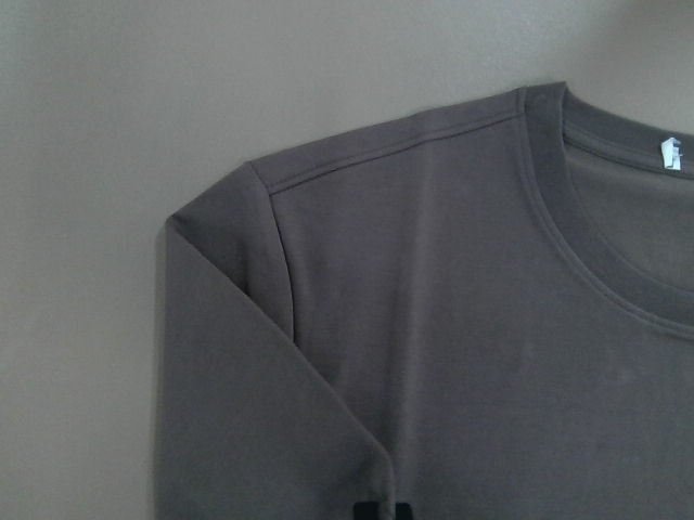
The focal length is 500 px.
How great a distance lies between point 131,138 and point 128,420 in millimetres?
123

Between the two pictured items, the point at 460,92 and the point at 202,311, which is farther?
the point at 460,92

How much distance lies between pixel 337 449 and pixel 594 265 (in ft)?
0.50

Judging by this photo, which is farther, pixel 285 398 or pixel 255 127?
pixel 255 127

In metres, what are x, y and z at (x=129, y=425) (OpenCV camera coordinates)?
(-0.092, 0.068, 0.212)

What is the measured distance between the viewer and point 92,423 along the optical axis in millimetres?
210

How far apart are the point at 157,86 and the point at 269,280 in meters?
0.10

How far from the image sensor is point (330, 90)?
0.24 m

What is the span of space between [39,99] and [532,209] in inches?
9.08

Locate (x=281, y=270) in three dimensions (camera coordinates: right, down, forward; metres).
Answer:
(-0.030, 0.003, 0.225)

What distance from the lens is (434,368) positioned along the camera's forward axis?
229 mm

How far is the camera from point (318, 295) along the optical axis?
8.91 inches

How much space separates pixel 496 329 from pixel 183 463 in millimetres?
146

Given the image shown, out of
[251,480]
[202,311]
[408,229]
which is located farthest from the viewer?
[408,229]

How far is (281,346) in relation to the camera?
205 millimetres

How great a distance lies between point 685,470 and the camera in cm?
23.8

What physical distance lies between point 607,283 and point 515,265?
4.7 cm

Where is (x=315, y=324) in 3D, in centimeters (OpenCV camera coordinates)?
(-1.4, 2.7, 22.5)

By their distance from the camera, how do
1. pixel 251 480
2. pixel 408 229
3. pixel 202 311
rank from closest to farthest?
pixel 251 480 → pixel 202 311 → pixel 408 229

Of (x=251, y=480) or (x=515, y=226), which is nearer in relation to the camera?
(x=251, y=480)

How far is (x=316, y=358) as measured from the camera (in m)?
0.22

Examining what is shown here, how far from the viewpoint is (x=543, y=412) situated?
9.15 inches

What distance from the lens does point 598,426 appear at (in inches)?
9.25
